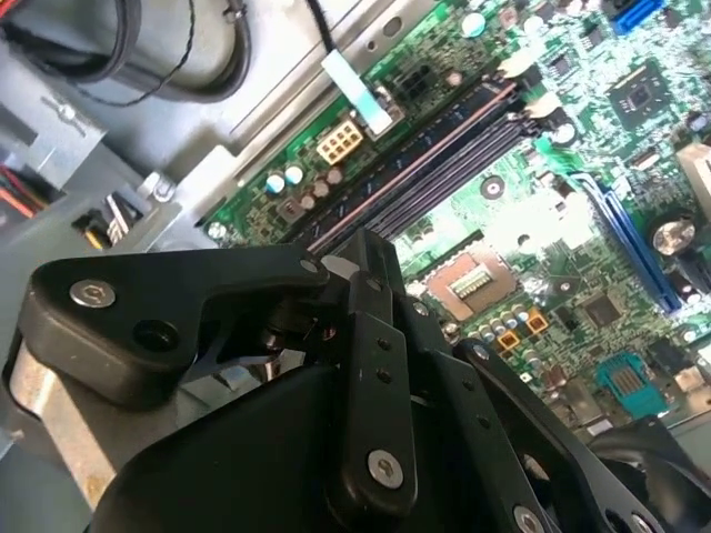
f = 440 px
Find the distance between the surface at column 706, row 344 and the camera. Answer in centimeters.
It's about 25.9 centimeters away.
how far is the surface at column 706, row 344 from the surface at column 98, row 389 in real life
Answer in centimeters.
Roughly 31.6 centimeters.
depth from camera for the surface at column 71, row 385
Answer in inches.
The surface at column 71, row 385 sits about 2.6 inches away.
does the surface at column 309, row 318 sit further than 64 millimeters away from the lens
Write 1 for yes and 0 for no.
1
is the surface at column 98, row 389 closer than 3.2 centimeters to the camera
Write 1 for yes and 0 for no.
0
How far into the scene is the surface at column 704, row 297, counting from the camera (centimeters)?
Roughly 24.5 centimeters from the viewpoint.
